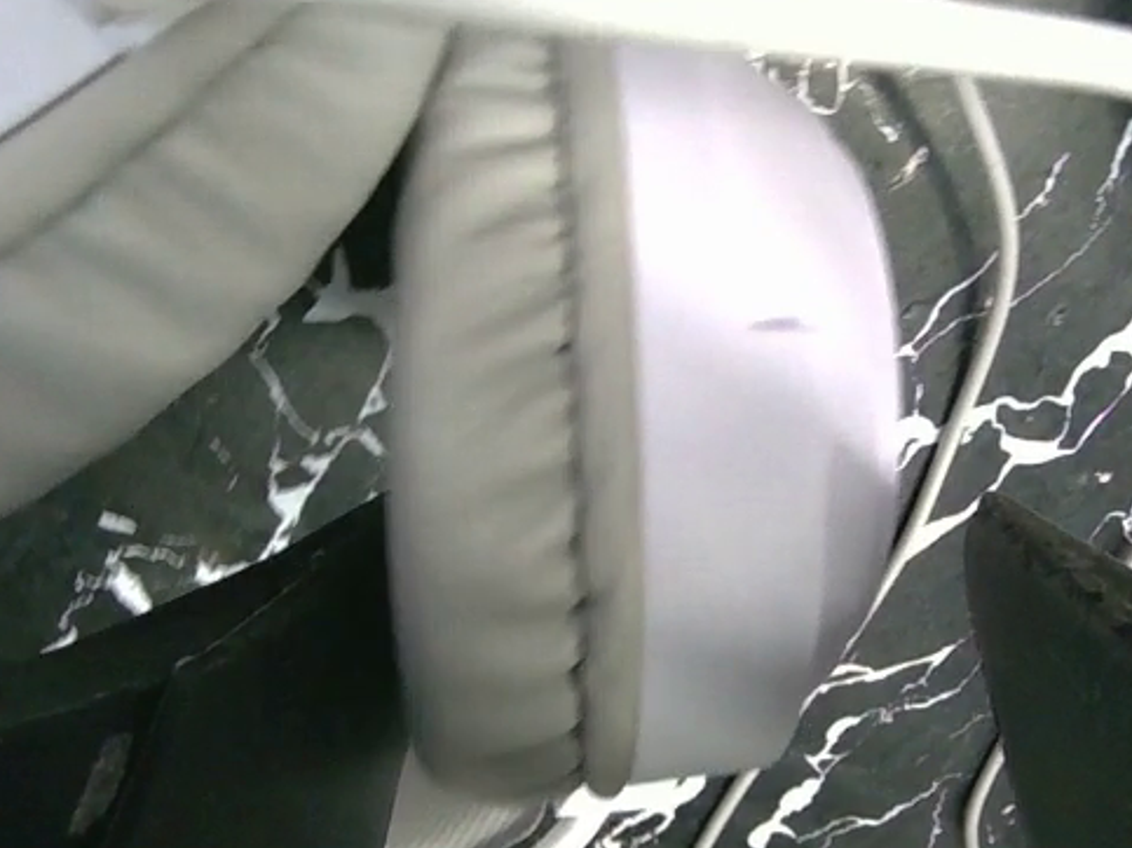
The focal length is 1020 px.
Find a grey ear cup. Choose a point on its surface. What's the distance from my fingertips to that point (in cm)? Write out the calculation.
Where the fingertips would meet: pixel (699, 507), depth: about 14.9 cm
Grey ear cup: pixel (648, 375), depth: about 8.9 cm
Ahead = object depth - fingertip depth = 8.9 - 14.9 = -6.0 cm
Right of the fingertips: about -0.4 cm
Down from the fingertips: about -1.9 cm
Total distance = sqrt(ahead^2 + right^2 + down^2) = sqrt((-6.0)^2 + (-0.4)^2 + (-1.9)^2) = 6.3 cm
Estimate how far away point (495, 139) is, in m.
0.09
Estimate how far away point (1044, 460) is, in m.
0.23
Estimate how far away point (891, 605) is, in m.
0.24
